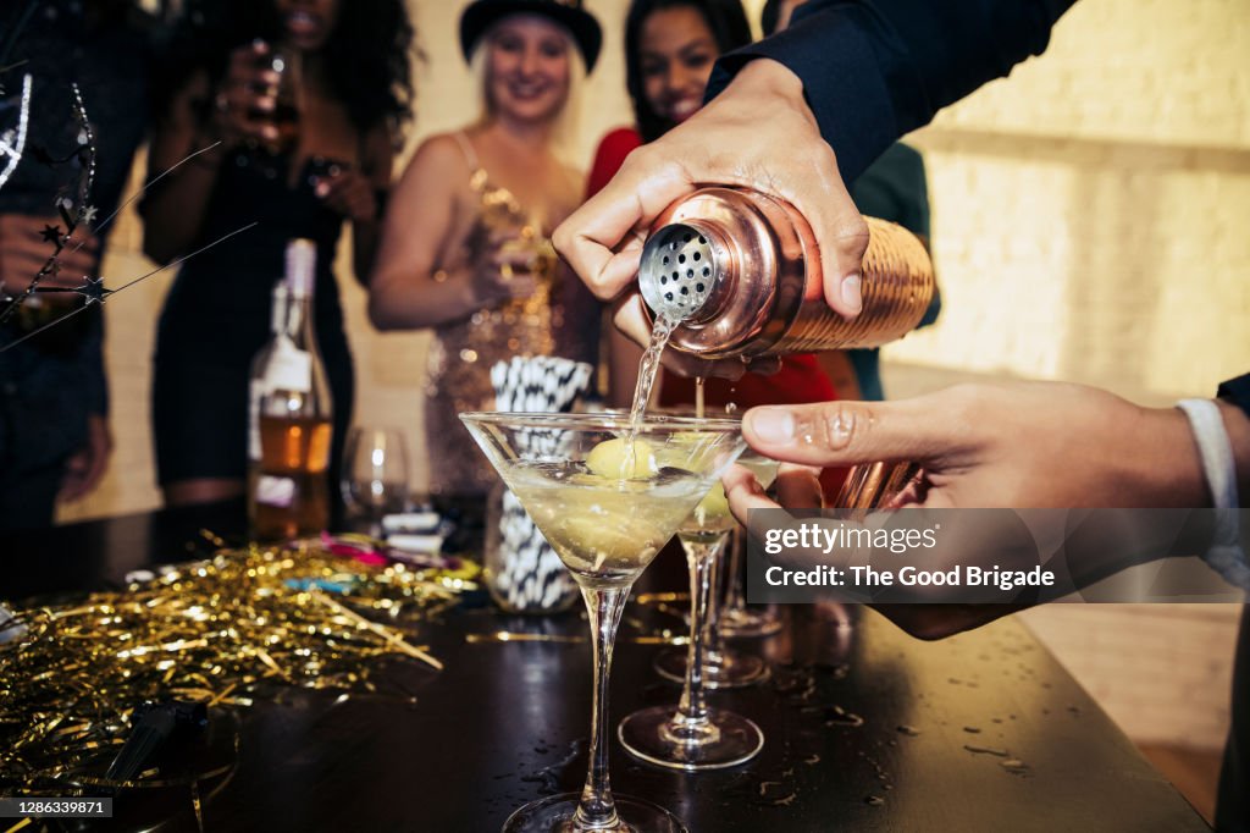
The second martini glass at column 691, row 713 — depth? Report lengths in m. 0.652 metres.
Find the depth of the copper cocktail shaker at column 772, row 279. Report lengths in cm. 59.0 centimetres.
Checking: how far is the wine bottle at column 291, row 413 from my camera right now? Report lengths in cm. 104.1 centimetres.
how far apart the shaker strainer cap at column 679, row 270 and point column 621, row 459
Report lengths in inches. 4.1 inches.
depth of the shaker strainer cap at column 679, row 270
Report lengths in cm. 60.5 centimetres.
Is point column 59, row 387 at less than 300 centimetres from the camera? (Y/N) Y.
